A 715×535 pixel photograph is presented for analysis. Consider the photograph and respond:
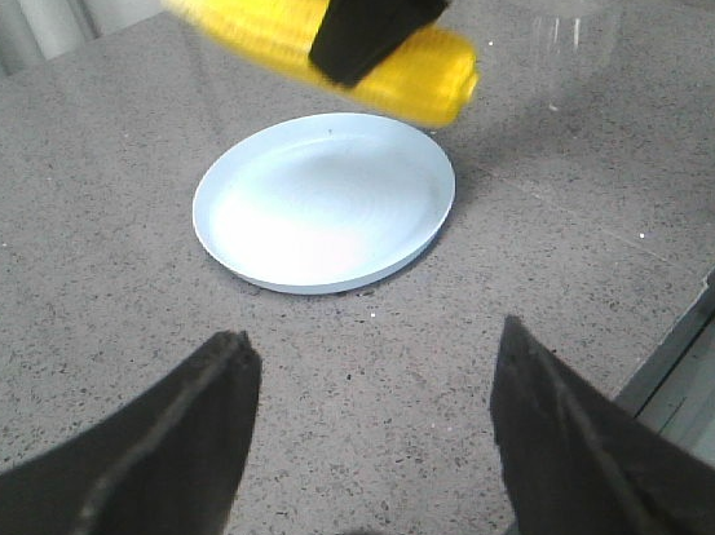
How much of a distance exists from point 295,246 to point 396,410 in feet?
0.46

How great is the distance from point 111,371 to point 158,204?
15.0cm

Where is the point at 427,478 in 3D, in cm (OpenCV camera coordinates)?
(3.4, 10.2, 31.3)

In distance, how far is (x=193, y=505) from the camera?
93 millimetres

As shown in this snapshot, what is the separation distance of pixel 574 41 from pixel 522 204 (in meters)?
0.24

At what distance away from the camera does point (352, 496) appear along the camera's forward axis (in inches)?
12.28

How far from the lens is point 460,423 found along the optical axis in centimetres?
33.1

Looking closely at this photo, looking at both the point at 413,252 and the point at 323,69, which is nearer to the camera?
the point at 323,69

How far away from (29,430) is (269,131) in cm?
26.7

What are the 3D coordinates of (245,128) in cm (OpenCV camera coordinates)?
(-9.7, -12.0, 54.5)

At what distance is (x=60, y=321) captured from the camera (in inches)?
16.18

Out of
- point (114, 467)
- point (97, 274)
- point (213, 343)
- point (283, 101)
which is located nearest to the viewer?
point (114, 467)

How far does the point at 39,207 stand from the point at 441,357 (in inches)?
13.22

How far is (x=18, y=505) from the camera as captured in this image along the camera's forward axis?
0.07m

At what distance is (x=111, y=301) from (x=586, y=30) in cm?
48.8

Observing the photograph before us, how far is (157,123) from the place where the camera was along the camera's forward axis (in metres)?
0.56

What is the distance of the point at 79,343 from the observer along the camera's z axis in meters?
0.40

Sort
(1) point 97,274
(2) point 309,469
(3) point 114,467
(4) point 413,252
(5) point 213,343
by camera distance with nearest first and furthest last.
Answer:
(3) point 114,467, (5) point 213,343, (2) point 309,469, (4) point 413,252, (1) point 97,274

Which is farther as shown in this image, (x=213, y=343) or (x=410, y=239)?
(x=410, y=239)

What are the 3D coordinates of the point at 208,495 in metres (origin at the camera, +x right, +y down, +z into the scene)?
(-0.022, 0.034, 0.098)

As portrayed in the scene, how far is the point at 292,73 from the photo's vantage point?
33.6 centimetres

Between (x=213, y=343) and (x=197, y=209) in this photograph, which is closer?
(x=213, y=343)

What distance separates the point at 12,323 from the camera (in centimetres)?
41.5
